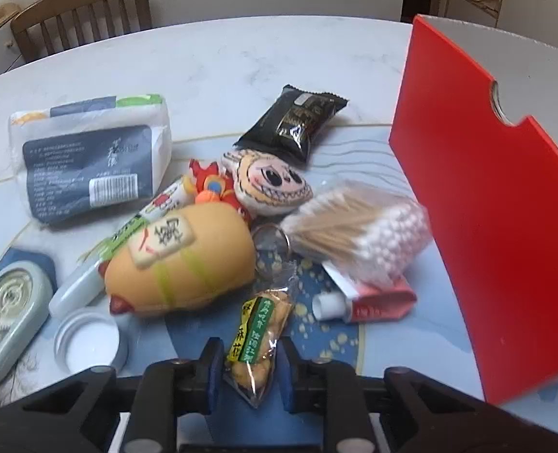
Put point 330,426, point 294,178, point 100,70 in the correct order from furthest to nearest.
1. point 100,70
2. point 294,178
3. point 330,426

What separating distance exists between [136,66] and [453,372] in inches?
16.84

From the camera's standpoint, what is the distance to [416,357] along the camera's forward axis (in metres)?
0.17

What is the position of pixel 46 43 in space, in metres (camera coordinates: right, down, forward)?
(-0.719, -0.611, 0.865)

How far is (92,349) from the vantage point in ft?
0.54

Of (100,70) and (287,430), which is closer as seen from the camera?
(287,430)

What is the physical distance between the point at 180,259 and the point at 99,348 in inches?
2.81

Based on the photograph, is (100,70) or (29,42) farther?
(29,42)

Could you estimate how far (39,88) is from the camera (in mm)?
369

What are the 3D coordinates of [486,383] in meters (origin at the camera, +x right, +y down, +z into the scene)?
(0.109, 0.077, 0.150)

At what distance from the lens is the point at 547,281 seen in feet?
0.36

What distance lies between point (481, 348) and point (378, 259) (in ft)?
0.27

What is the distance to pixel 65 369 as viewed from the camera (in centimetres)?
15.2

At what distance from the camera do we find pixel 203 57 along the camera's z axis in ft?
1.23

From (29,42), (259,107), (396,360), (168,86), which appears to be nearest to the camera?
(396,360)

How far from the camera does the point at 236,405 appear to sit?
0.15 metres

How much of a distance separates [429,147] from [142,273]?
0.585ft

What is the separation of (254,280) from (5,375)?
15.8cm

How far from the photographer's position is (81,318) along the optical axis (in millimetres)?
171

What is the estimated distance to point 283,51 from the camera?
1.245 ft

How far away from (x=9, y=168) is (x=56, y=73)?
0.20 metres

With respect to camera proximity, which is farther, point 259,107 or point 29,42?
point 29,42

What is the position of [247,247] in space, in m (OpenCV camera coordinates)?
(-0.015, 0.010, 0.168)
